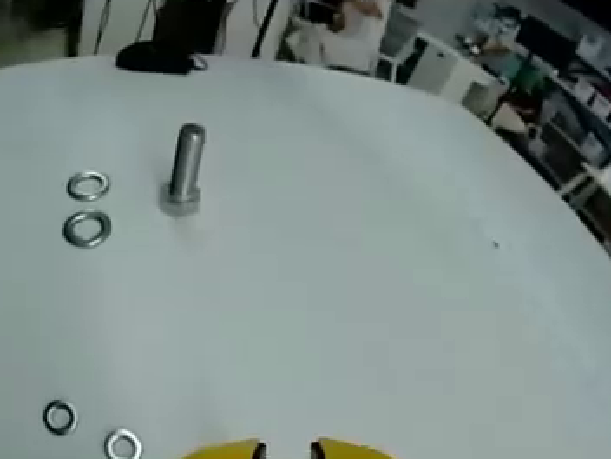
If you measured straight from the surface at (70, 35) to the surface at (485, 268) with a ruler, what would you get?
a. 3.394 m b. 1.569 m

a

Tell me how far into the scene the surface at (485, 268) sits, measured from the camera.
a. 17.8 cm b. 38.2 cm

b

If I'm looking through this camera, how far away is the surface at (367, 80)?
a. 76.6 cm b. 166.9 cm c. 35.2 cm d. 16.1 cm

a

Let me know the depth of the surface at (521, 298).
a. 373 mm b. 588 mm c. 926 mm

a

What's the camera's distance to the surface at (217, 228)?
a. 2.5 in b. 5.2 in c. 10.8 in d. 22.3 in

c

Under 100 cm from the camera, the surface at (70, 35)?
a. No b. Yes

a

